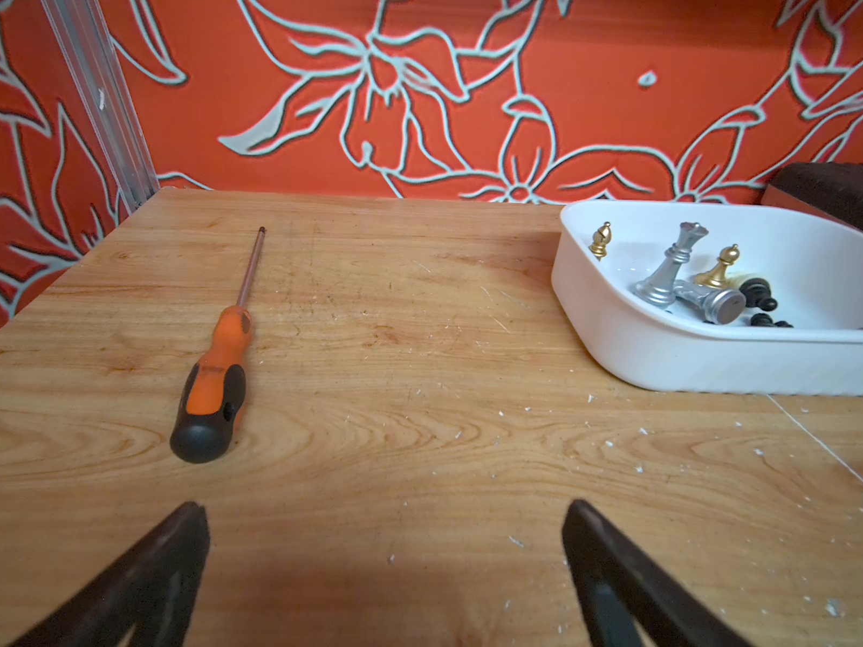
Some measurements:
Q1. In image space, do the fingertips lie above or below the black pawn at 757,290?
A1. below

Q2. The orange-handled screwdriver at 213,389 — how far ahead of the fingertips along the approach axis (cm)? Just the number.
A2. 9.5

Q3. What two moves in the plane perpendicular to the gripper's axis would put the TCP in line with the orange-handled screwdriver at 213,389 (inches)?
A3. 3.6 to the left, 1.4 down

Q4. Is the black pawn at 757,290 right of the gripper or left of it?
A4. right

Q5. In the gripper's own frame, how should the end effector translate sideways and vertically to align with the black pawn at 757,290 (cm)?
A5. 31.3 to the right, 3.4 down

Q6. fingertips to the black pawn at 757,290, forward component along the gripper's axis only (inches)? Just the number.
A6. 8.5

